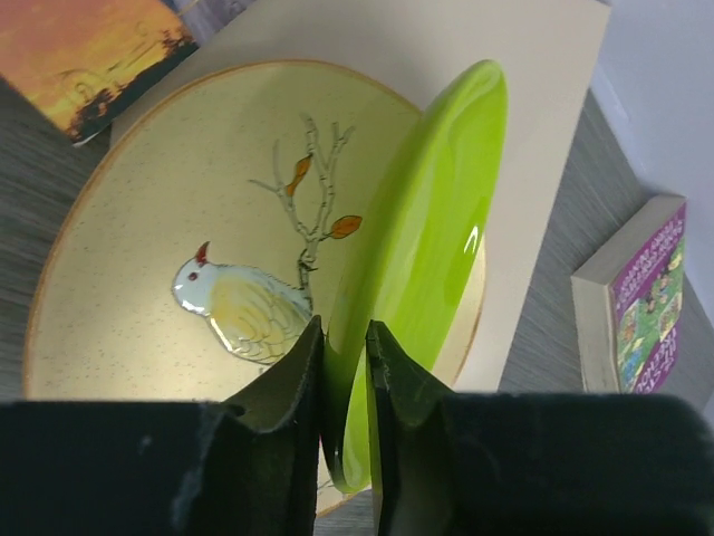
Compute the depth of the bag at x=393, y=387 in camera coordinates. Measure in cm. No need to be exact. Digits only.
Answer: not in this picture
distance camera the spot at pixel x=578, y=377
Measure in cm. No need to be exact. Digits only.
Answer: 40
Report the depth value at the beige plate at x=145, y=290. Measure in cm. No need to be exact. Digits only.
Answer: 15
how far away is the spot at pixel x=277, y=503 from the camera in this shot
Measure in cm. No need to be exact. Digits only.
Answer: 6
